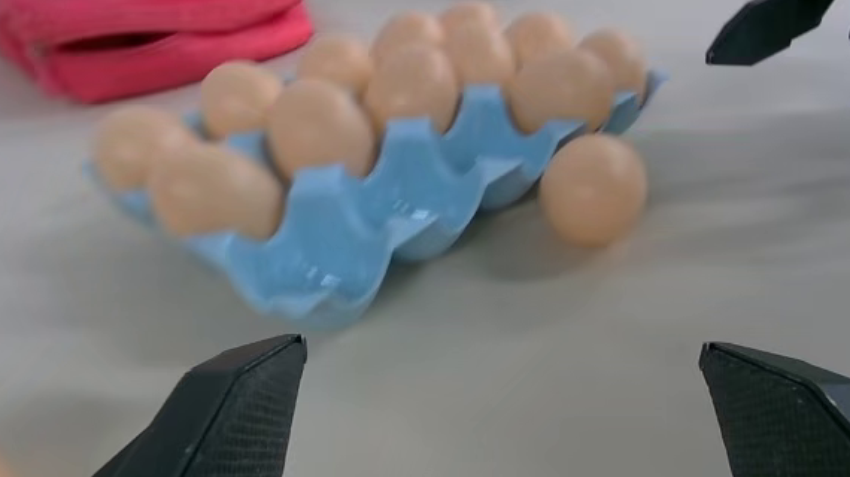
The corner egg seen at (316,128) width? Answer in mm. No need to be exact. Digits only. 41
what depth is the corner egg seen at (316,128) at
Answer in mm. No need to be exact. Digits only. 219
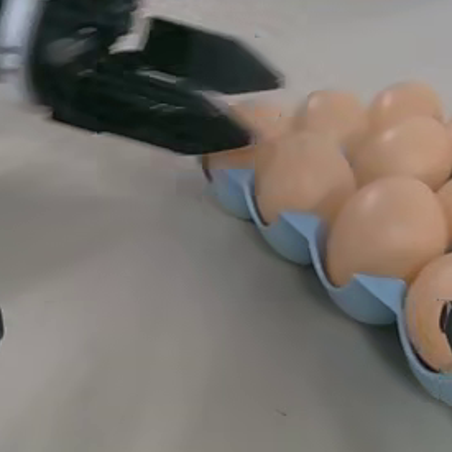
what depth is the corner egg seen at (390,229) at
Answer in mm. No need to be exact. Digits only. 221
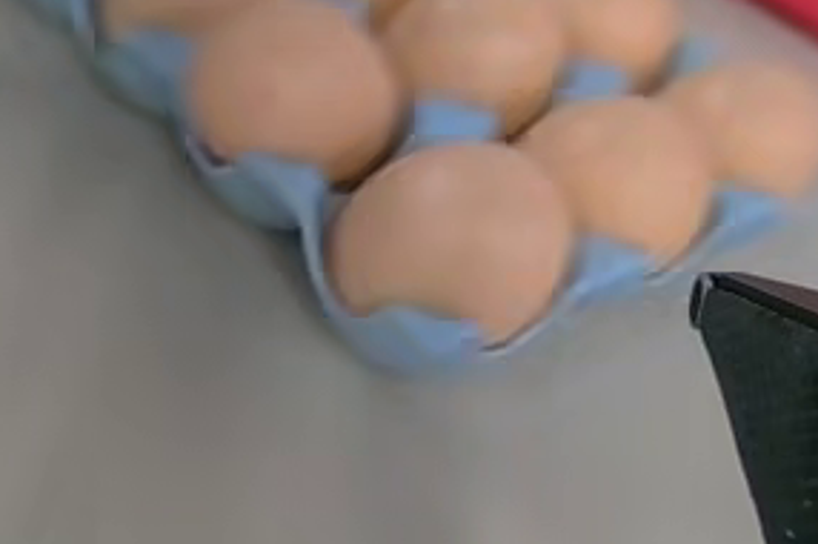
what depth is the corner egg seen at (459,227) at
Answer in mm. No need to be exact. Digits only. 215
